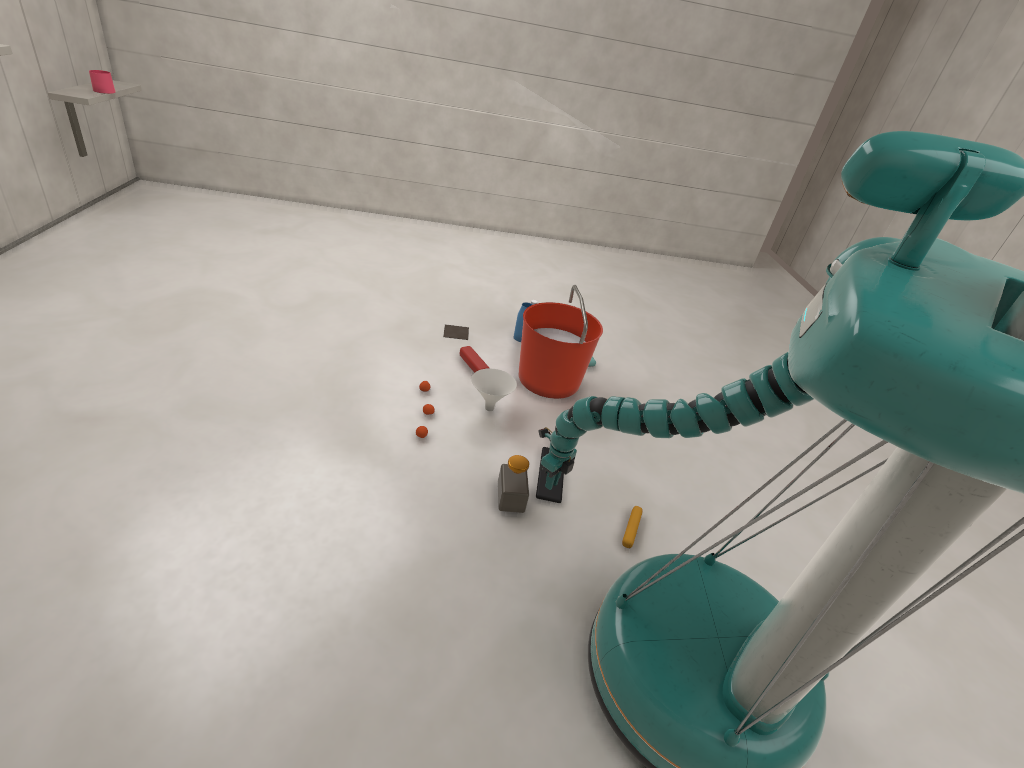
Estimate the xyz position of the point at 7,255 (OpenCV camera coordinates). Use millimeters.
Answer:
(-2374, -605, 2553)

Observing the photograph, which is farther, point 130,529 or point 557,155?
point 557,155

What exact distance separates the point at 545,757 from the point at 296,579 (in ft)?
2.513

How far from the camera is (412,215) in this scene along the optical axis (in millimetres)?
3782

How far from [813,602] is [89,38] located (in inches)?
165.42

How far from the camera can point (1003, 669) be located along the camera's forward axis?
1.590m

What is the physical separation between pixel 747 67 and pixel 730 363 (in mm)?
1926

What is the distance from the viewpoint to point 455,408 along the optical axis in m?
2.164

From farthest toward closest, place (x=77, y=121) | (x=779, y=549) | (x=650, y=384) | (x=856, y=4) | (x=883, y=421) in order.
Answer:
(x=856, y=4) → (x=77, y=121) → (x=650, y=384) → (x=779, y=549) → (x=883, y=421)

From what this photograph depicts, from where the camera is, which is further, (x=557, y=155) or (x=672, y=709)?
(x=557, y=155)

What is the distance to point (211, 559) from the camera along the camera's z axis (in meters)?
1.469

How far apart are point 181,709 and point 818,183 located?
469.5 centimetres

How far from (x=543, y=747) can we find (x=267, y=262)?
263.7 centimetres

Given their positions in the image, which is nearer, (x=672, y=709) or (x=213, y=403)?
(x=672, y=709)

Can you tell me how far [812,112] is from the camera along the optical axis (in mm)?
3494

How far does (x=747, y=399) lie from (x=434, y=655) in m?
0.974

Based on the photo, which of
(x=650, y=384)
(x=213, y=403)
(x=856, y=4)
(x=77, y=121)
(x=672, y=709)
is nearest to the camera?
(x=672, y=709)

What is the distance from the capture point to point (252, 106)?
10.990 ft

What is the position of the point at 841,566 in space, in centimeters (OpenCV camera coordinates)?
(54.5, 30.2, 89.7)

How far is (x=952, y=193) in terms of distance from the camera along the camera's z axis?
73.2 cm

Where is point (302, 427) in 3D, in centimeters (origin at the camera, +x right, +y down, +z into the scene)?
(-74.8, 15.5, 193.7)

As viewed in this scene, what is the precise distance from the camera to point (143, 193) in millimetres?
3400

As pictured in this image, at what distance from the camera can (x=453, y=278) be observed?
312.6 centimetres
